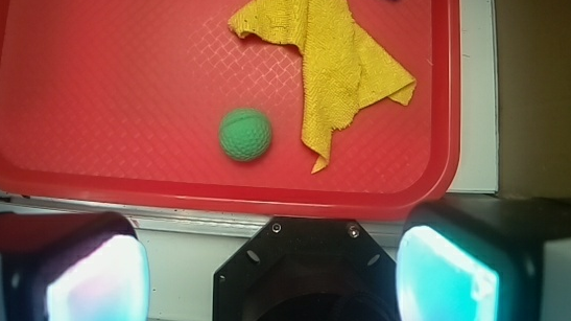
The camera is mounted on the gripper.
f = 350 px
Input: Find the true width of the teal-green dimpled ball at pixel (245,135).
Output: 39 millimetres.
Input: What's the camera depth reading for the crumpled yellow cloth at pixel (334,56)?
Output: 280 millimetres.
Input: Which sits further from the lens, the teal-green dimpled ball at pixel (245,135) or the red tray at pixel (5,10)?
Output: The red tray.
